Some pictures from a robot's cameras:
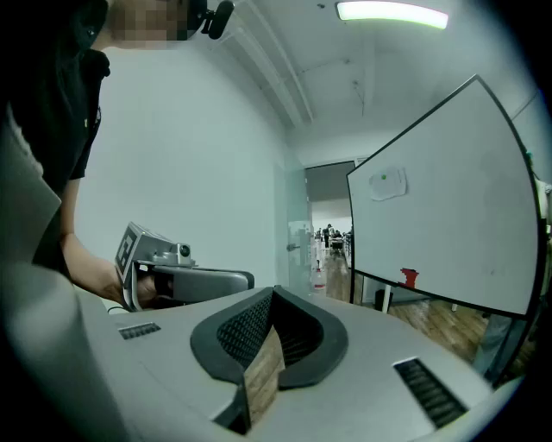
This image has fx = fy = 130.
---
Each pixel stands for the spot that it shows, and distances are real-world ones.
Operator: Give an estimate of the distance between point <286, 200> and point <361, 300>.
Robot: They're about 1.89m apart.
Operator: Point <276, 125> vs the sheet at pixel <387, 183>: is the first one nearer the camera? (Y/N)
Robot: N.
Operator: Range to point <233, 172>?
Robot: About 1.10m from the camera.
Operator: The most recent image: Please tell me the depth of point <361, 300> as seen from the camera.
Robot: It's roughly 1.62m from the lens.
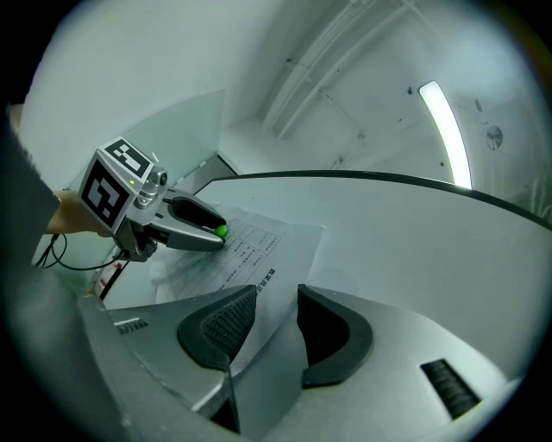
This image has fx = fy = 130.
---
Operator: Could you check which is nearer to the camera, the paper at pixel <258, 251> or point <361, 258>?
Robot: The nearer one is point <361, 258>.
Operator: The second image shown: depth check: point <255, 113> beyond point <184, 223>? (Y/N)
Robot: Y.
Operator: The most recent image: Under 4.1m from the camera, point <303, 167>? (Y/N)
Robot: Y.
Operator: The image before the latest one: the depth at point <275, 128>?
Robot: About 1.99m.
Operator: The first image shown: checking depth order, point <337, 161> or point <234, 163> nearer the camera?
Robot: That would be point <234, 163>.
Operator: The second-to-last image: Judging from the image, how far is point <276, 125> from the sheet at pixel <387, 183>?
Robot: roughly 2.10m
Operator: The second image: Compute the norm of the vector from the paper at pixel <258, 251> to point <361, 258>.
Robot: Around 0.11m, point to point.
